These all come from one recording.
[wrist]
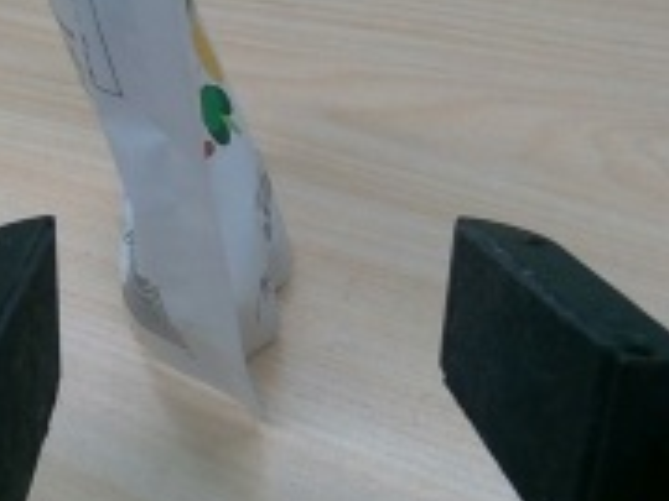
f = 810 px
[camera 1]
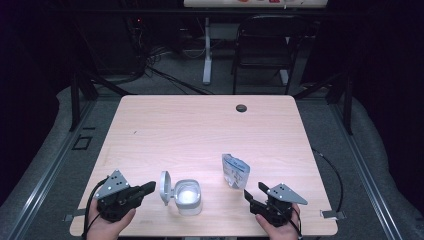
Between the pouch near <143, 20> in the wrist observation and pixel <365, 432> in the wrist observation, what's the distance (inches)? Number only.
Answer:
4.3
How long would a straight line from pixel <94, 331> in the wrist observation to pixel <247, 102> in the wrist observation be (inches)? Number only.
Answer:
3.8
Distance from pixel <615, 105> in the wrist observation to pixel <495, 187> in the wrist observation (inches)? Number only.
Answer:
2.0
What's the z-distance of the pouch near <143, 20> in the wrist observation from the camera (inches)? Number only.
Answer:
4.0
